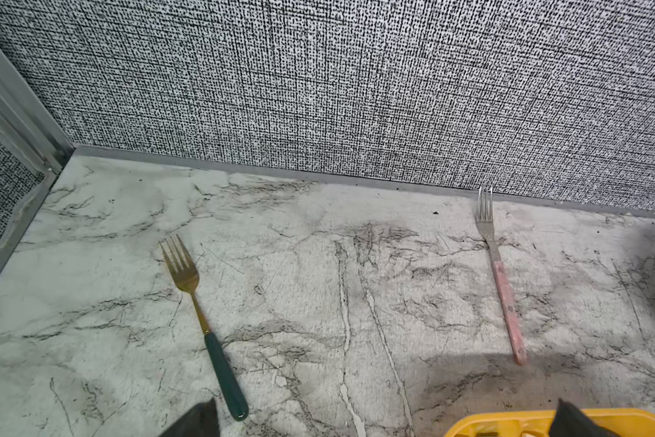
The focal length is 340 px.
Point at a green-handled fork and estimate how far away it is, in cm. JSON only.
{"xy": [181, 267], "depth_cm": 35.9}
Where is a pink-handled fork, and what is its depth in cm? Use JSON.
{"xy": [482, 214], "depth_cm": 45.9}
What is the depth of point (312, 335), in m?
0.350
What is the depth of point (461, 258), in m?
0.424
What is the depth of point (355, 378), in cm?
33.6
